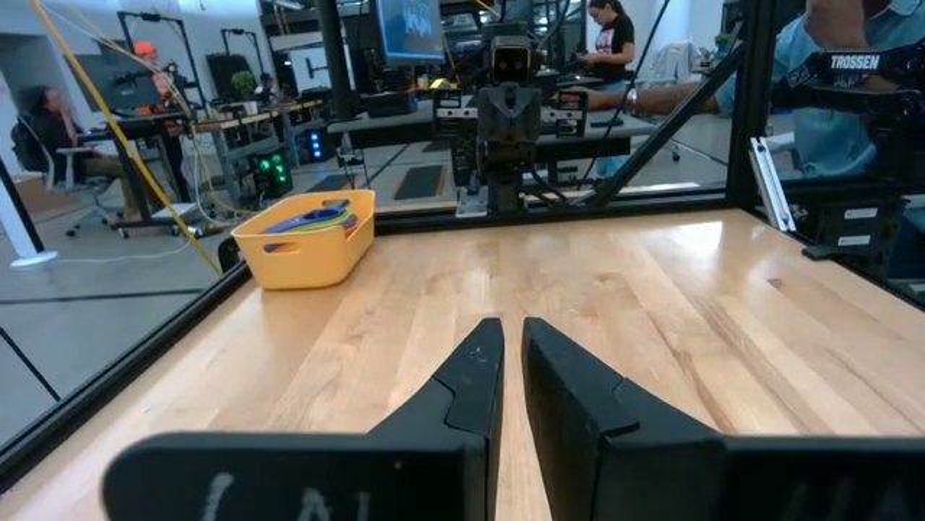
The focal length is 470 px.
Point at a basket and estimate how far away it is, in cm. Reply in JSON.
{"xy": [297, 259], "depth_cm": 56.5}
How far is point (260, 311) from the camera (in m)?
0.543
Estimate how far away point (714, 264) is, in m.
0.540
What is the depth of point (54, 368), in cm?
211.2
